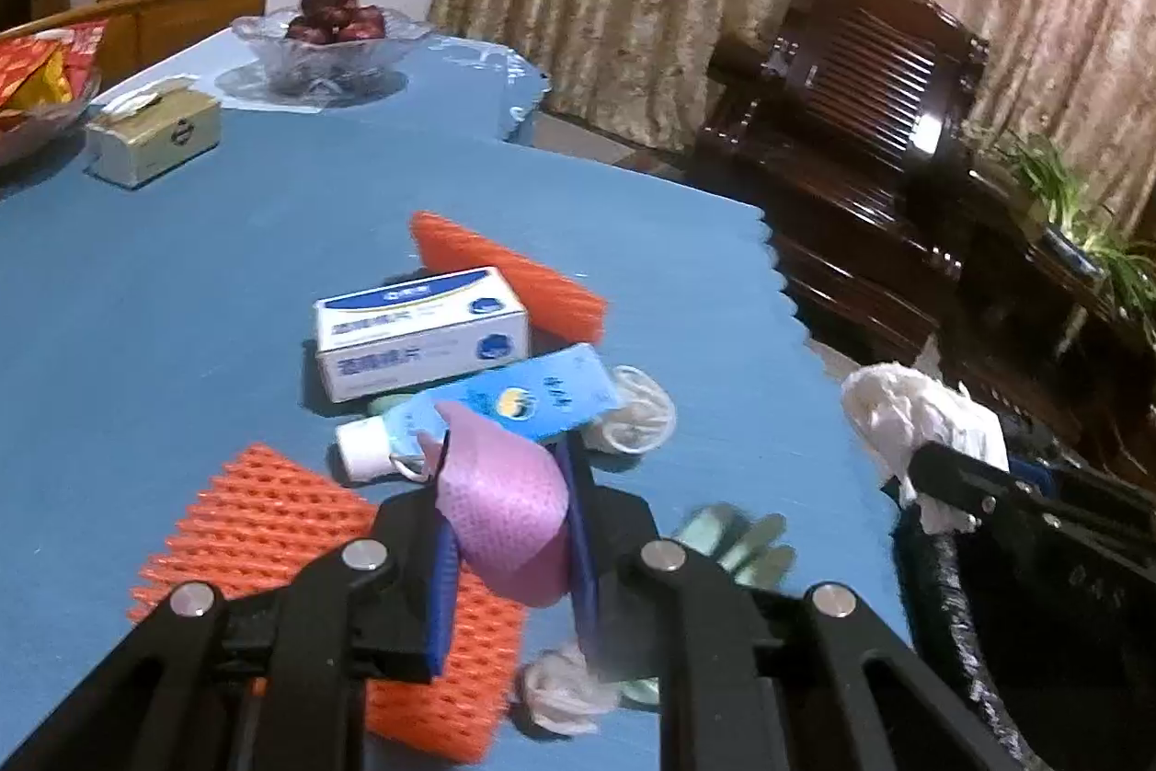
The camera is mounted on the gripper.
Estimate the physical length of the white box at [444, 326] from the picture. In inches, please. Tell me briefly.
Roughly 4.1 inches at its longest.

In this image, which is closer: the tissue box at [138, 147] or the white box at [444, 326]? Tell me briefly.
the white box

